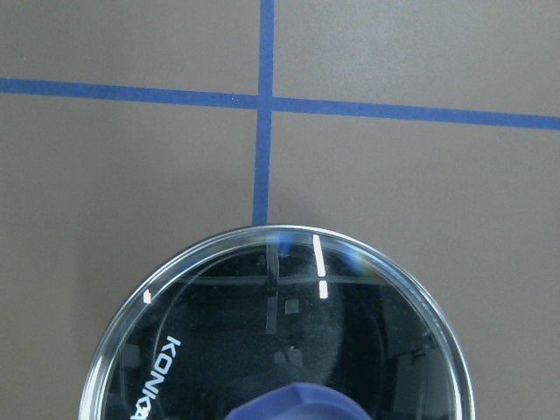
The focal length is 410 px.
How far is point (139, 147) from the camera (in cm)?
27.3
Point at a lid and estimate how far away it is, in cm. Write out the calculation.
Location: (171, 358)
Edges: (111, 322), (446, 322)
Span in the image = 446 - 111 = 335 px
Real span ≈ 16.7 cm
Depth = focal length × real span / span in the image = 410 × 16.7 / 335 = 20.4 cm
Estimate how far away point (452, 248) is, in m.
0.286
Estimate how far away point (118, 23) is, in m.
0.279
